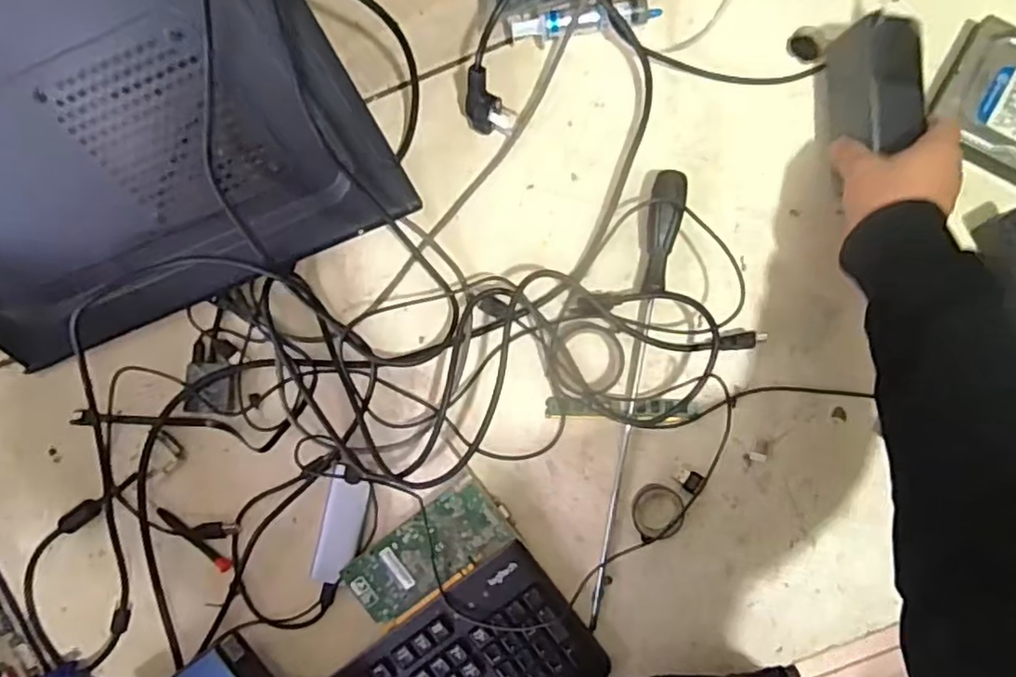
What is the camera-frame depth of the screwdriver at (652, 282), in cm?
56.2
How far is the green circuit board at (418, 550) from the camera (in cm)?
56.8
